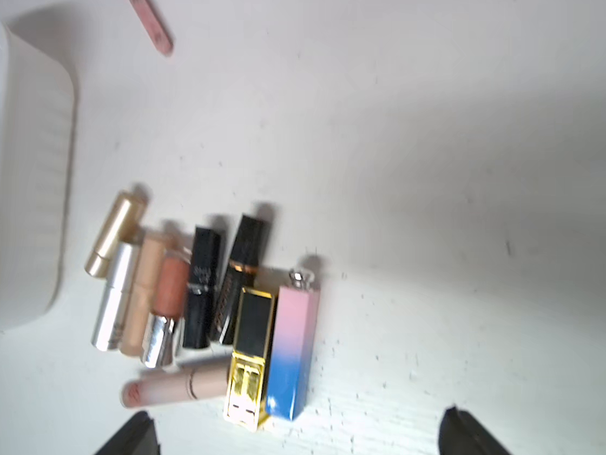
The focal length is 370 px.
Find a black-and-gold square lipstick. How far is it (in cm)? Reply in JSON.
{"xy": [247, 383], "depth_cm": 21.8}
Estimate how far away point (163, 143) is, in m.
0.29
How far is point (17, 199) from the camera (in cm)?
27.0
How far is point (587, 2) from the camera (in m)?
0.19
